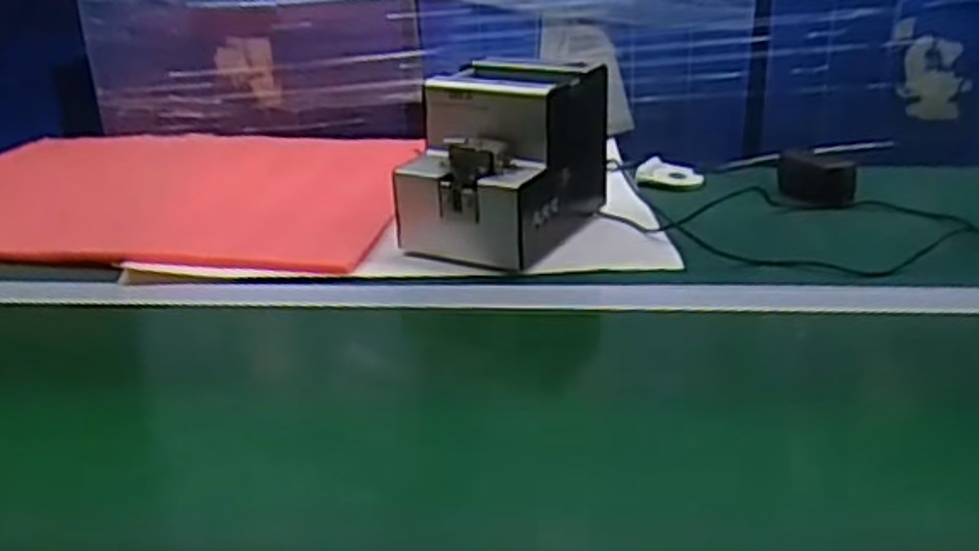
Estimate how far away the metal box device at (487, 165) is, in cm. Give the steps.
Edges: (392, 172), (607, 174)
Actual size ≈ 19.5 cm
Size in pixels = √((607 − 392)² + (174 − 172)²) = 215 px
Focal length ≈ 950 px
Distance = focal length × actual size / size in pixels = 950 × 19.5 / 215 = 86.2 cm
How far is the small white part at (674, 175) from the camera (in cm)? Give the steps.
Edges: (636, 168), (704, 180)
Actual size ≈ 7.5 cm
Size in pixels = √((704 − 636)² + (180 − 168)²) = 69 px
Distance = focal length × actual size / size in pixels = 950 × 7.5 / 69 = 103.3 cm
